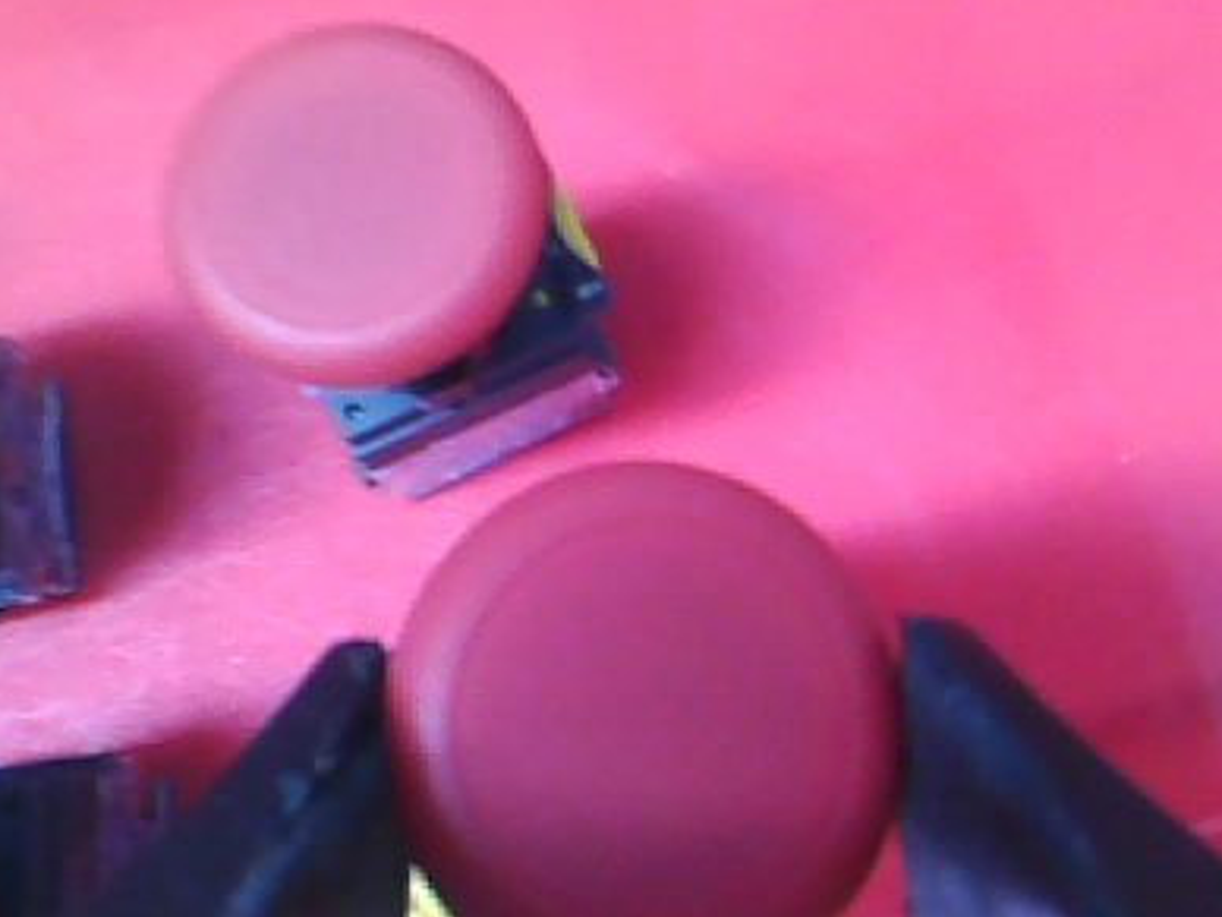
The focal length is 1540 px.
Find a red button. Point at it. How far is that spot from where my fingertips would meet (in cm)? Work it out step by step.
Where the fingertips would meet: pixel (662, 751), depth: about 11.7 cm
Red button: pixel (647, 682), depth: about 10.7 cm
Ahead = object depth - fingertip depth = 10.7 - 11.7 = -1.0 cm
Right of the fingertips: about -0.1 cm
Down from the fingertips: about -0.7 cm
Distance = sqrt(ahead^2 + right^2 + down^2) = sqrt((-1.0)^2 + (-0.1)^2 + (-0.7)^2) = 1.2 cm
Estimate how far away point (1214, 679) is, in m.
0.209
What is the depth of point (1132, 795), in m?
0.088
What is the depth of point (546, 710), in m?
0.106
